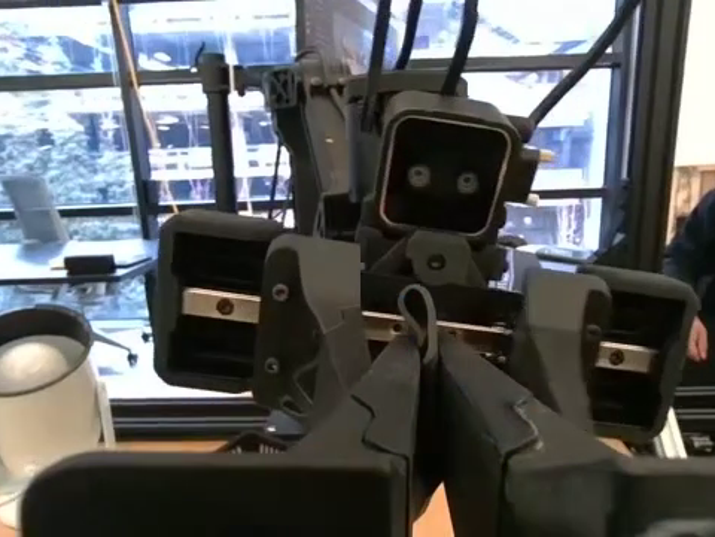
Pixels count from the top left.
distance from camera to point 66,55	3.1 m
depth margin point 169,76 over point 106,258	1.2 m
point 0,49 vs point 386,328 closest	point 386,328
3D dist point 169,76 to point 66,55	0.6 m
